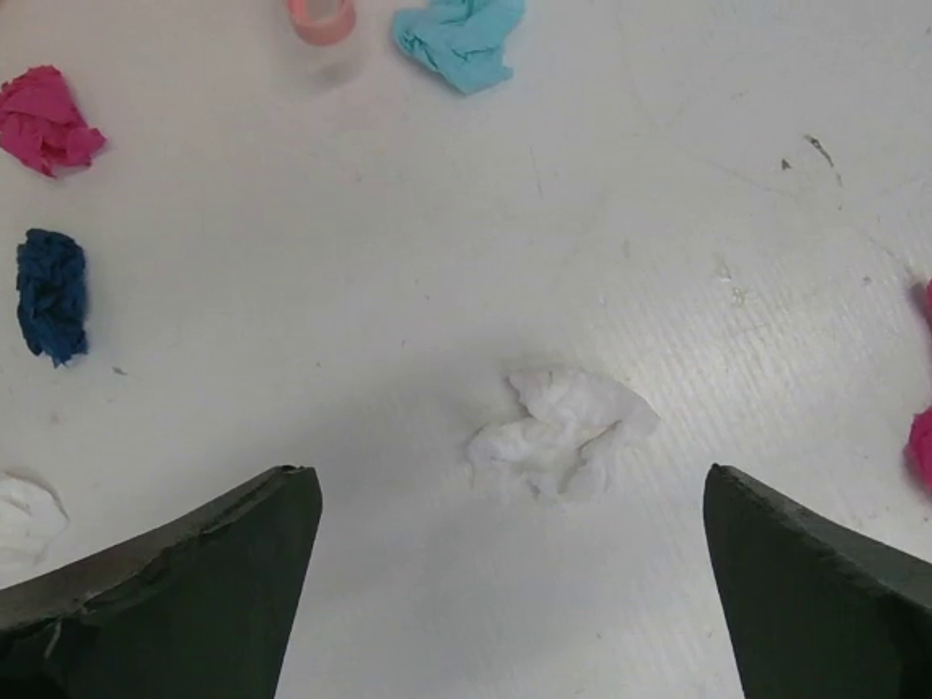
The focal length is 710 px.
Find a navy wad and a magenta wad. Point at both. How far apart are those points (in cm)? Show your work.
Navy wad: at (54, 292), depth ≈ 30.1 cm
Magenta wad: at (39, 120), depth ≈ 30.3 cm
Difference across the image ≈ 7.6 cm
Depth difference = 30.3 − 30.1 = 0.2 cm
Distance = √(difference across the image² + depth difference²) = √(7.6² + 0.2²) = 7.6 cm
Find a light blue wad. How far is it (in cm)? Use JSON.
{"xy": [461, 36], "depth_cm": 30.4}
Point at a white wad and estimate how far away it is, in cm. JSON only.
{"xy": [560, 430], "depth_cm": 29.5}
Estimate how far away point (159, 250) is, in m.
0.32
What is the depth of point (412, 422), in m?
0.31
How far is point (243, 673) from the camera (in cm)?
11.3
